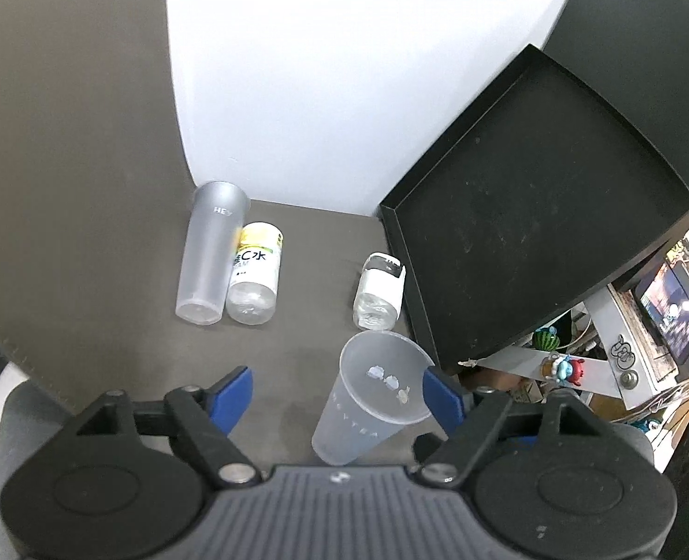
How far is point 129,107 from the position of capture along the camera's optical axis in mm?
248

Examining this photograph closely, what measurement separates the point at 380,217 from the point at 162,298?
0.419 m

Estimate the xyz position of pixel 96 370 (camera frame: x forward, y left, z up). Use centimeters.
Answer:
(20.3, 18.5, -6.6)

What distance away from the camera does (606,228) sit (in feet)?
0.977

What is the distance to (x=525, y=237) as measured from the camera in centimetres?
39.6

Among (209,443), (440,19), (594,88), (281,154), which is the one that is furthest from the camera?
(281,154)

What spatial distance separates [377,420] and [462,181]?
16.28 inches

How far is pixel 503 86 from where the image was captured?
0.439 metres

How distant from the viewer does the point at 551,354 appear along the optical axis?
362mm

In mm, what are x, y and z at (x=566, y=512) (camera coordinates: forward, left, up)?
(41, -40, -40)

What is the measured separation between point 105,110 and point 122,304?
16.8 centimetres

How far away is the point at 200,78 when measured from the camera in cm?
39.7

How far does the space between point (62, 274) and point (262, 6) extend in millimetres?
394

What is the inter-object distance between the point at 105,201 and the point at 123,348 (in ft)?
0.414

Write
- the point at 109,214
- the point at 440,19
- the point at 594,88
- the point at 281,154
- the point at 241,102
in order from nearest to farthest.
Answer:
1. the point at 109,214
2. the point at 594,88
3. the point at 440,19
4. the point at 241,102
5. the point at 281,154

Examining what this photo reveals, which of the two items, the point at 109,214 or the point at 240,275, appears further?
the point at 240,275

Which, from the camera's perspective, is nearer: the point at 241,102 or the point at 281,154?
the point at 241,102

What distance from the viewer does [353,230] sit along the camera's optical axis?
1.953 feet

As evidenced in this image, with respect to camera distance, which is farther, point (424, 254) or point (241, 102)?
point (424, 254)

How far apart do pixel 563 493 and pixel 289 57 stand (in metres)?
0.509

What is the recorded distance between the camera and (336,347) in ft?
1.440

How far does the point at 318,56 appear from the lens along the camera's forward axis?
1.326ft

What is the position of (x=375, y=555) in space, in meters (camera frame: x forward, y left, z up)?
(0.039, -0.005, -0.041)
